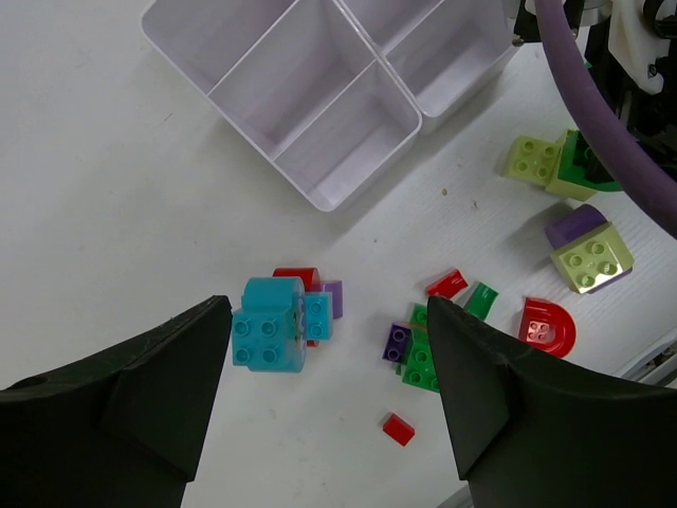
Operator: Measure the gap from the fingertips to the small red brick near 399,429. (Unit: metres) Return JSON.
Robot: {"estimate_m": 0.256}
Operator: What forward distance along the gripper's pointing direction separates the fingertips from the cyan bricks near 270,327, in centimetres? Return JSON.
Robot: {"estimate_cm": 3.7}
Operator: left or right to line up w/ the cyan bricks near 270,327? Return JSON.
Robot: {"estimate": "left"}
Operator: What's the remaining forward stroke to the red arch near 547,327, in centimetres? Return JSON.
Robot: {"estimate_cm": 8.5}
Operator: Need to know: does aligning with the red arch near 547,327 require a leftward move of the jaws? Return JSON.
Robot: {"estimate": false}
